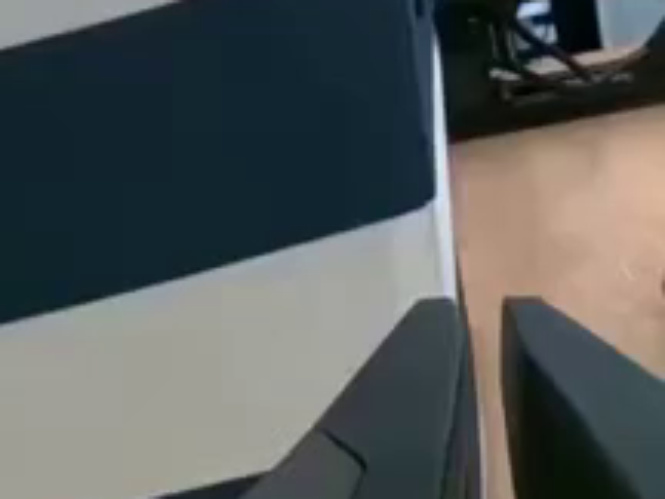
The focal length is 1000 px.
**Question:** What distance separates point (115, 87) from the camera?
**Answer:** 22.6 cm.

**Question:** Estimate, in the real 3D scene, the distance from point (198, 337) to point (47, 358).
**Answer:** 3.9 cm.

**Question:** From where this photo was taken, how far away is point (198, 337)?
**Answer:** 26.2 cm.

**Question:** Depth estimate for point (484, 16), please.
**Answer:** 73.9 cm.

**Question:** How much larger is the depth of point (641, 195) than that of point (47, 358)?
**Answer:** 33.2 cm.

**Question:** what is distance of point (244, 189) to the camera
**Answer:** 24.2 cm.

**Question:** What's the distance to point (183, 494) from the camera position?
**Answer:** 29.0 cm.

